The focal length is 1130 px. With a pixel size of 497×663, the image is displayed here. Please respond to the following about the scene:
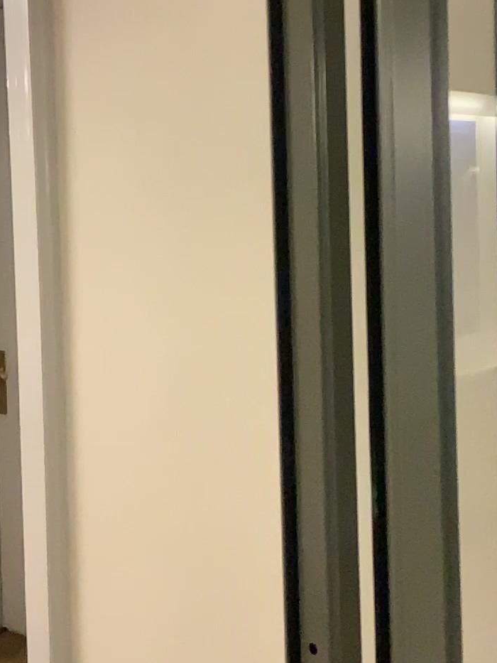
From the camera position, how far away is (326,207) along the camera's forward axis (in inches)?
47.8

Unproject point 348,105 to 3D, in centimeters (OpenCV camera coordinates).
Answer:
(10, -24, 116)

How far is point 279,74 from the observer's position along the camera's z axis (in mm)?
1221

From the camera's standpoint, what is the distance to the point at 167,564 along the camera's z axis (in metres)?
2.88

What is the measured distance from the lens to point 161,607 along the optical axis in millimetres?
2902

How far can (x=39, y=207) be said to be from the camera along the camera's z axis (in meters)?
3.03

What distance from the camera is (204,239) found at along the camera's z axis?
105 inches

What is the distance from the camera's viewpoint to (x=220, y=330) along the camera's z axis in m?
2.68

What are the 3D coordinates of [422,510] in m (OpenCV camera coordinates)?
(0.17, 0.18, 1.12)

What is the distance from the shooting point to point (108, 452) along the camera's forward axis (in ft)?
9.77

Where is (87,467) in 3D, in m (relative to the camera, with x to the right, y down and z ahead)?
(-0.42, 0.36, 3.03)

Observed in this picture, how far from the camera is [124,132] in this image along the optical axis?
283 cm
